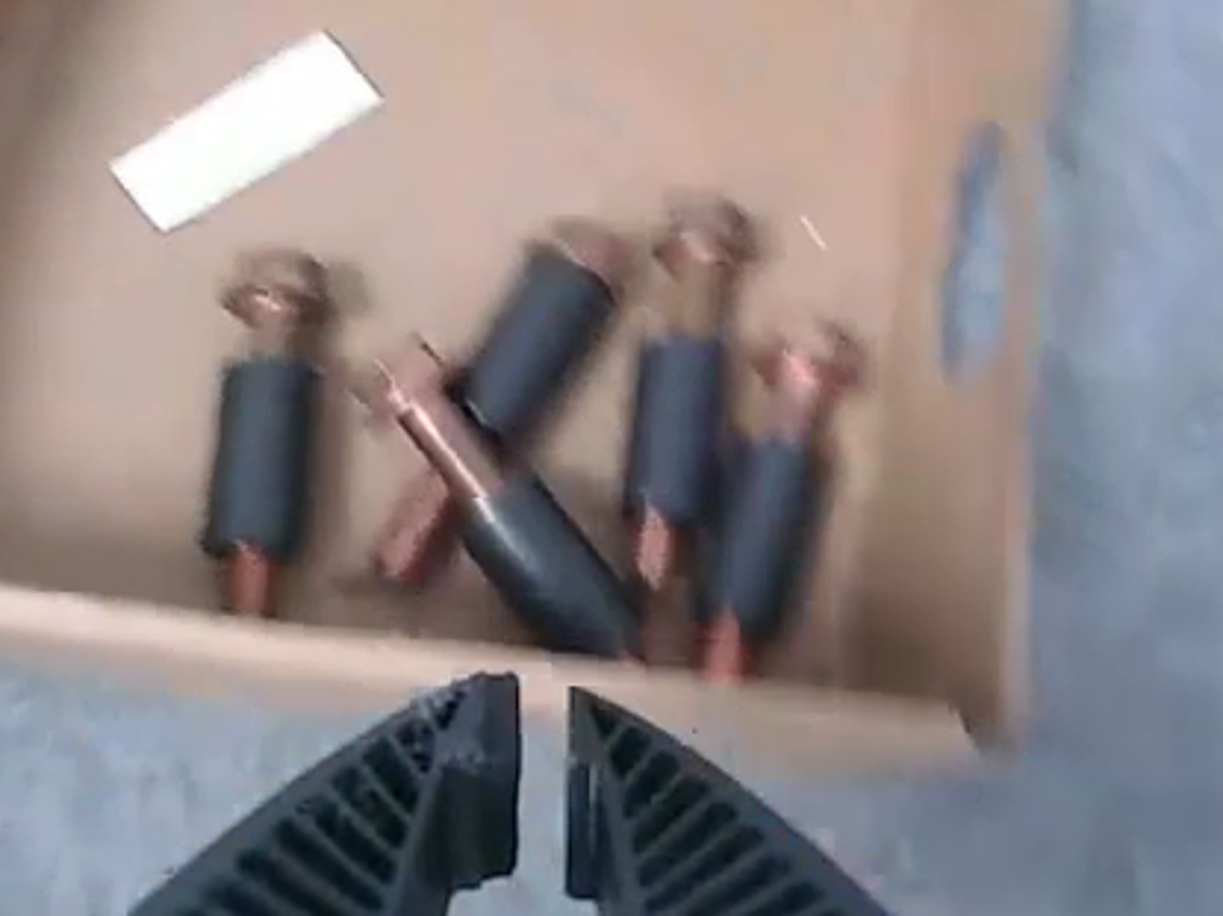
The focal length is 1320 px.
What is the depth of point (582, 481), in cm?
25.2
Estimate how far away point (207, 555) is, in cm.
24.1
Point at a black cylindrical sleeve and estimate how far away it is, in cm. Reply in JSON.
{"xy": [679, 416], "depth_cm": 24.0}
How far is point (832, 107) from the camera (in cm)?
28.2
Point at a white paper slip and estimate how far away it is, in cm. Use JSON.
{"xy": [249, 128], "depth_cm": 26.7}
